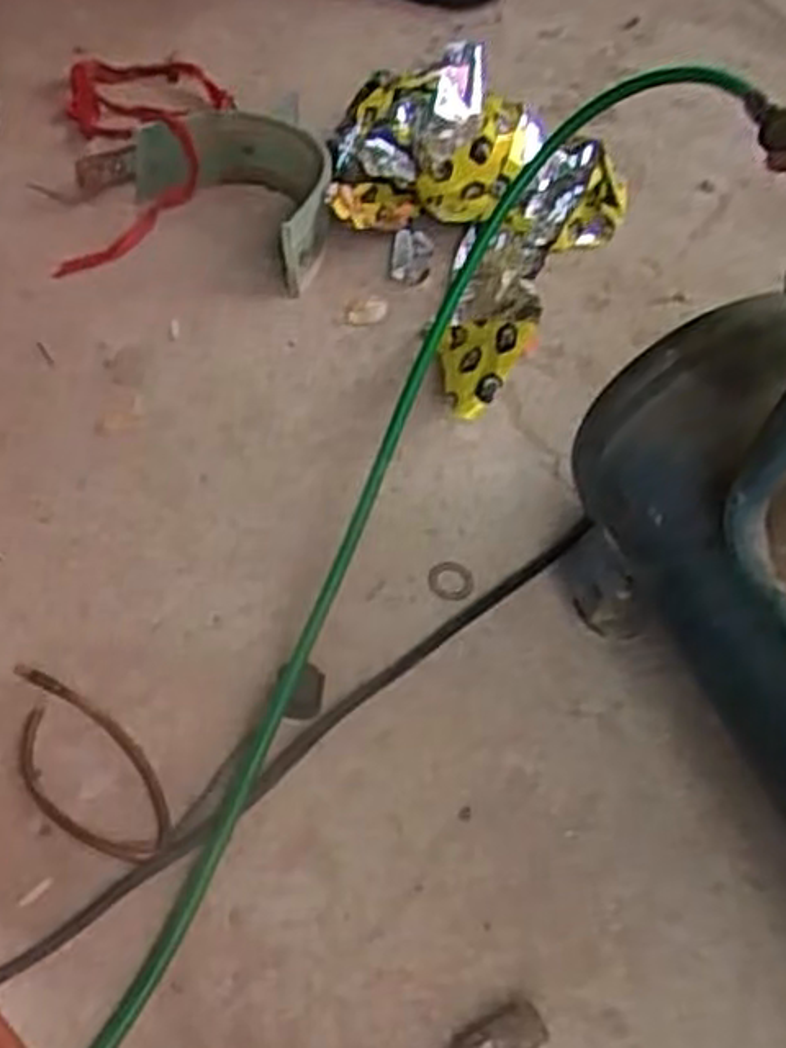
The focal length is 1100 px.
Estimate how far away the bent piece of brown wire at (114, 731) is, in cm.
60.4
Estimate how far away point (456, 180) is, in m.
0.746
